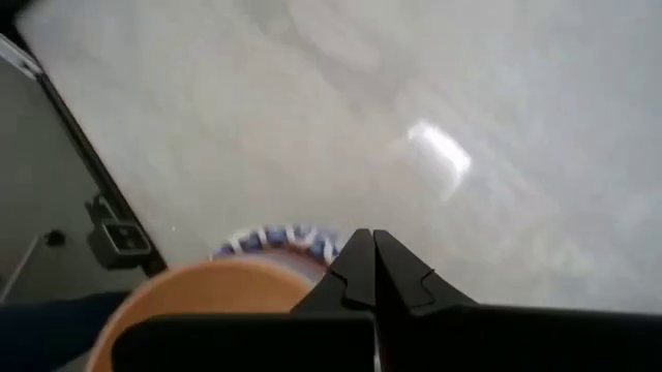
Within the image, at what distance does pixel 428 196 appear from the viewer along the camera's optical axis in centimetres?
30.9

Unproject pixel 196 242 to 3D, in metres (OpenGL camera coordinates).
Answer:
(-0.151, -0.057, -0.362)

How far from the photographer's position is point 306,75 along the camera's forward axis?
0.36 m

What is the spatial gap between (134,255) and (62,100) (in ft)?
0.80

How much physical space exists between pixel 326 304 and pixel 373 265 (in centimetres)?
2.2

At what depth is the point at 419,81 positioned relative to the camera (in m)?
0.33

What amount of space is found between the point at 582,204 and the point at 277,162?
10.93 inches

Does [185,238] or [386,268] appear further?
[185,238]

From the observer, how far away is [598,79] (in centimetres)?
29.4

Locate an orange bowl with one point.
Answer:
(207,300)

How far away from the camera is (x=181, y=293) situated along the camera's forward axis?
16.8 centimetres

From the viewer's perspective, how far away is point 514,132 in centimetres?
30.2

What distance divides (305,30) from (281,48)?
1.26 inches

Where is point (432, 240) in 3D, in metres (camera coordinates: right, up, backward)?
(0.086, -0.045, -0.301)

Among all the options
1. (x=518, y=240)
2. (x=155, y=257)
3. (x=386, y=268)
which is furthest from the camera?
(x=155, y=257)

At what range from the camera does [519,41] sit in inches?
12.36

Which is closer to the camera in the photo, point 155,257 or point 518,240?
point 518,240

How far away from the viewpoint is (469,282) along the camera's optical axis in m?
0.29
